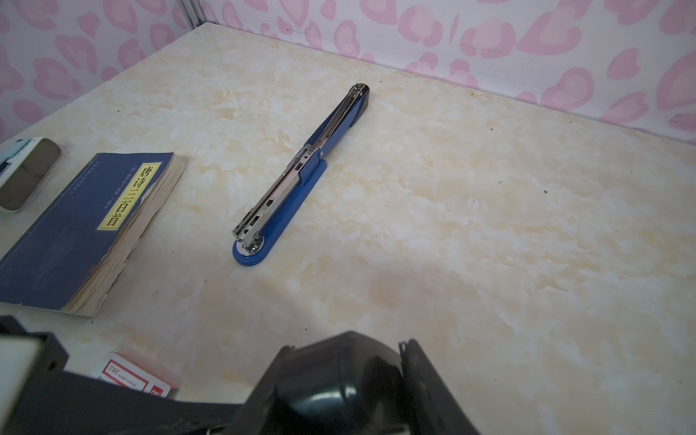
Operator: How far to go forward till I'm level with the opened stapler seen at column 301, row 176? (Unit: m)
Robot: 0.212 metres
Operator: Could you tell me how far to the left or right the opened stapler seen at column 301, row 176 is from the fingers? (Unit: m)
Robot: 0.048 metres left
